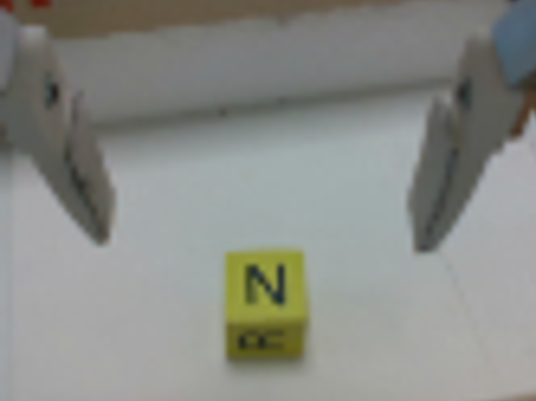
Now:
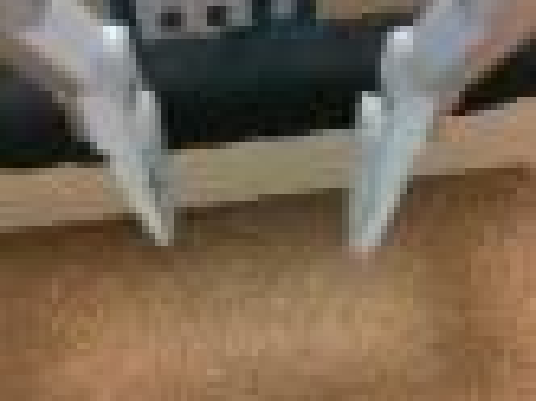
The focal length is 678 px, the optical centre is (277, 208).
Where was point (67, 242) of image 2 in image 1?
out of view
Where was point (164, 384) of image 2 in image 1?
out of view
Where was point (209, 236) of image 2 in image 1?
out of view
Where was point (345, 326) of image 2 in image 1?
out of view
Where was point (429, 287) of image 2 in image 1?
out of view
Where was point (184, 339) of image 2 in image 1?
out of view
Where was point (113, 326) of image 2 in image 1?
out of view
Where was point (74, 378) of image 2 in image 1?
out of view
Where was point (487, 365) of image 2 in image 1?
out of view
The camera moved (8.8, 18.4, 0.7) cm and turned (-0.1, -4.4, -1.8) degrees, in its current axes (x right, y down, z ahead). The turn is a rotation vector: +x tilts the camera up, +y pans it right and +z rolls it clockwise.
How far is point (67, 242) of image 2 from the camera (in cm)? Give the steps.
In image 1: out of view, so can't triangulate
Depth: about 33.3 cm
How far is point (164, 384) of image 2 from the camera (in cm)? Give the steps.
In image 1: out of view, so can't triangulate
Depth: about 28.9 cm
